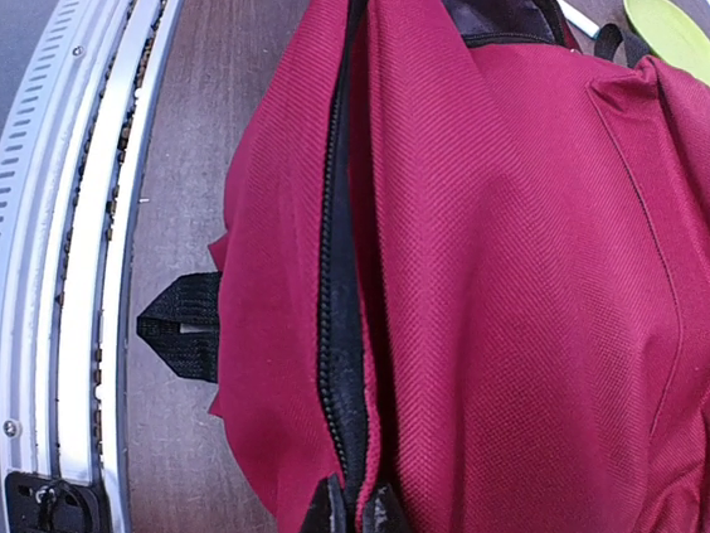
how far away is the metal rail located at (52, 219) from the camera in this shot
Answer in inches.
Answer: 8.9 inches
how far away is the spot at pixel (544, 440) from the camera in this shot
Answer in inches.
Answer: 4.0 inches
how far away is the spot at pixel (616, 175) from the camera in this shot
Answer in inches.
Answer: 5.8 inches
how far away is the spot at pixel (457, 81) from the camera in this shot
Answer in inches.
Answer: 4.0 inches
how far away is the spot at pixel (623, 232) from the camera in this shot
Answer in inches.
Answer: 5.3 inches
